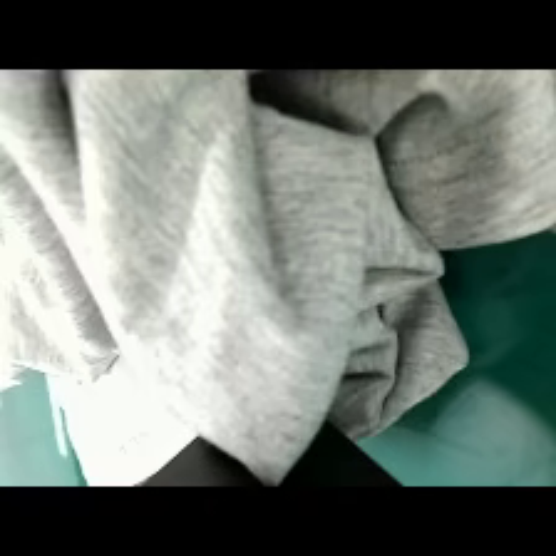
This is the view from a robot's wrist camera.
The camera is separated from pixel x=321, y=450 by 11.8 cm.
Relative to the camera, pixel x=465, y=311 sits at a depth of 15.8 cm.
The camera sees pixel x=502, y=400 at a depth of 15.6 cm.
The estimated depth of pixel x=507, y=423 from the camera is 15.7 cm.
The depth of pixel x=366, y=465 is 11.2 cm.
